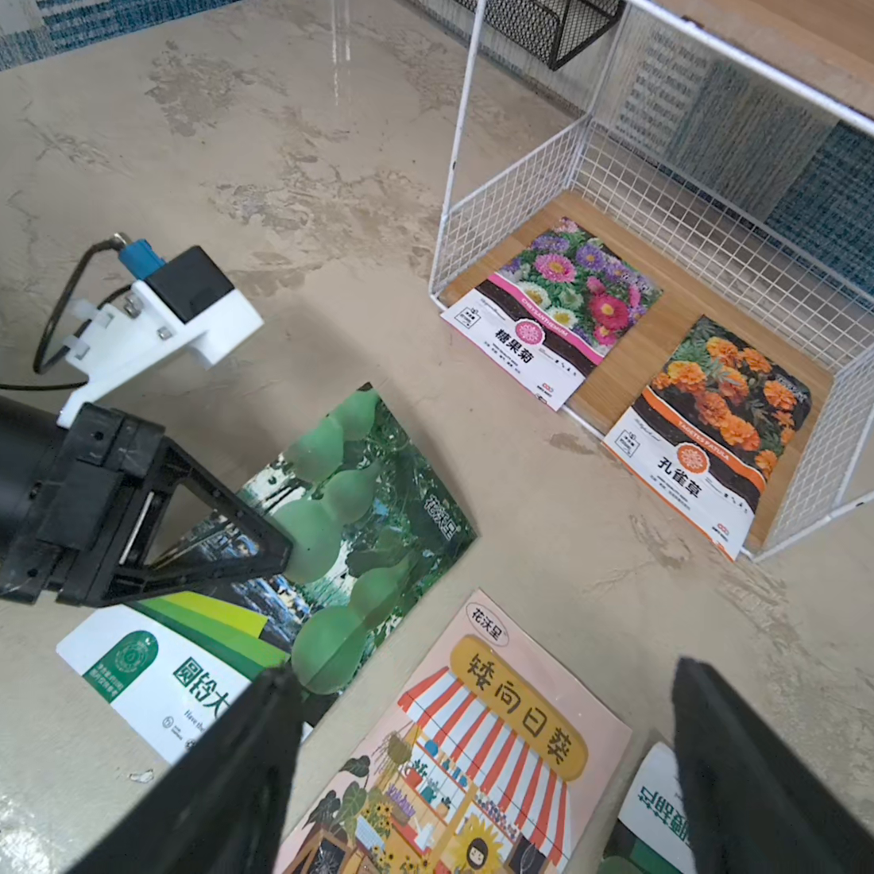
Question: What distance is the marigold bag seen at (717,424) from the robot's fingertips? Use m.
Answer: About 0.366 m straight-line.

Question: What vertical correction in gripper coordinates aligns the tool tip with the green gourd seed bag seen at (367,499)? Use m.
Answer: Go 0.095 m down.

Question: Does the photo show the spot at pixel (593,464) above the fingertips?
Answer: Yes.

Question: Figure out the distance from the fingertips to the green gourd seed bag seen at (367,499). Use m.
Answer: Roughly 0.214 m.

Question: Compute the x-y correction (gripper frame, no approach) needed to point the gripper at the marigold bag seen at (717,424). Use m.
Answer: In the gripper frame, pointing the fingers straight at the marigold bag seen at (717,424) calls for a shift of 0.176 m right and 0.117 m down.

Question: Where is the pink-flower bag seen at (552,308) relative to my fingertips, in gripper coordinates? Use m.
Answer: You'd move 0.051 m right, 0.052 m down and 0.364 m forward.

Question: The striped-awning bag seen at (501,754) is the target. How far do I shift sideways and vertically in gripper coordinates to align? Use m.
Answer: Move 0.007 m right and 0.202 m down.

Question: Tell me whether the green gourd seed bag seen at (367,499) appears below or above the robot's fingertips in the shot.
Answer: The green gourd seed bag seen at (367,499) appears above the robot's fingertips in the shot.

